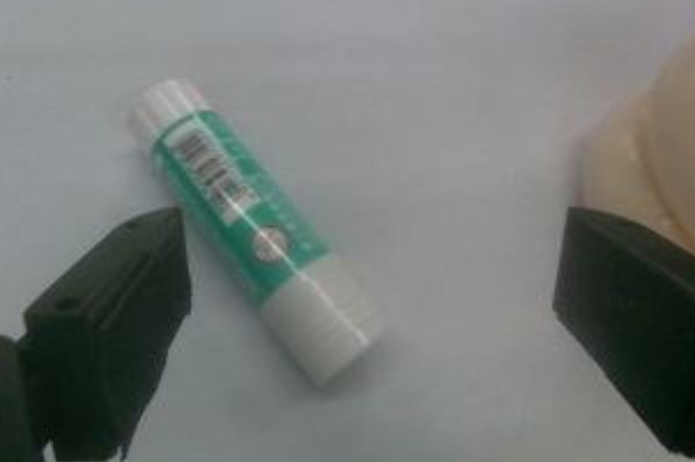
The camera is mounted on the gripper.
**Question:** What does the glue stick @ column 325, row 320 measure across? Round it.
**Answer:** about 2 cm

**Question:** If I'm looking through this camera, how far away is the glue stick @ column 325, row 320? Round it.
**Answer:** about 12 cm

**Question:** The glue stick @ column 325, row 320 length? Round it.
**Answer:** about 10 cm

